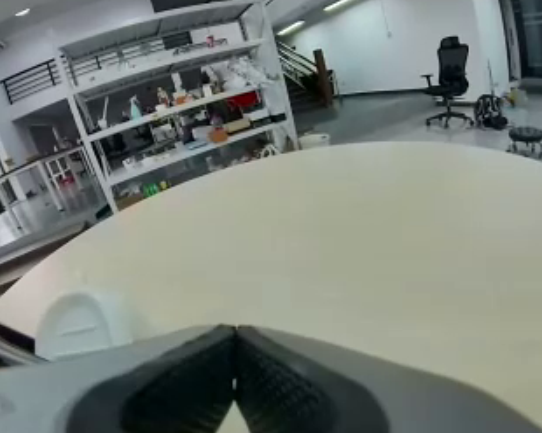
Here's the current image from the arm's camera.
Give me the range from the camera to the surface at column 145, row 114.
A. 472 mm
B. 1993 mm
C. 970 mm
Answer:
B.
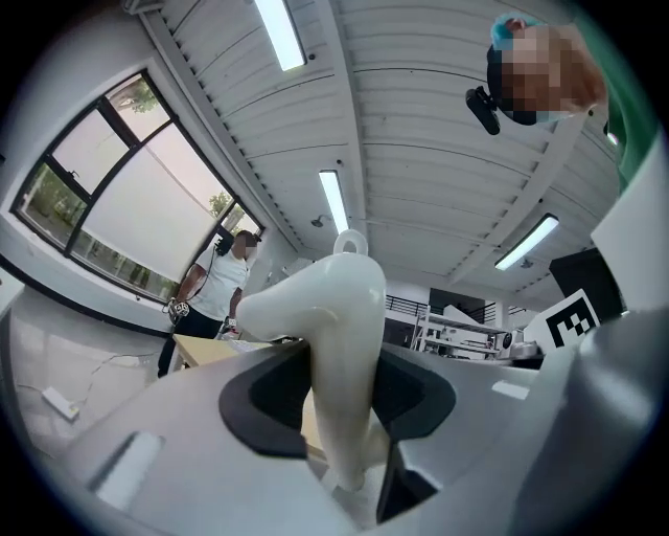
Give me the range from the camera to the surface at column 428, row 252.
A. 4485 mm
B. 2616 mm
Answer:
B.
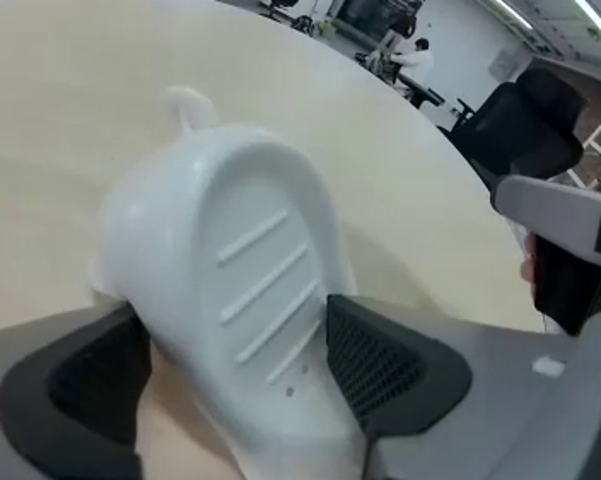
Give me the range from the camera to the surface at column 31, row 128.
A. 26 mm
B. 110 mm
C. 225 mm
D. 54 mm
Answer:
B.
